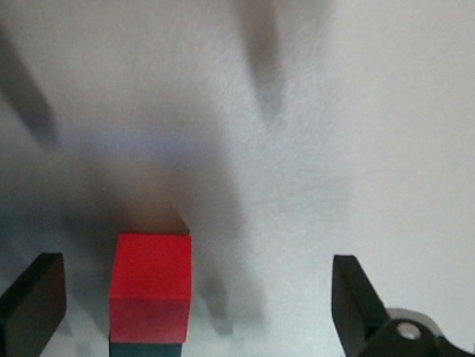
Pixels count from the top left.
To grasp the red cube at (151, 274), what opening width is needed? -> 0.033 meters.
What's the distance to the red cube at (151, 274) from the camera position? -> 0.192 meters.
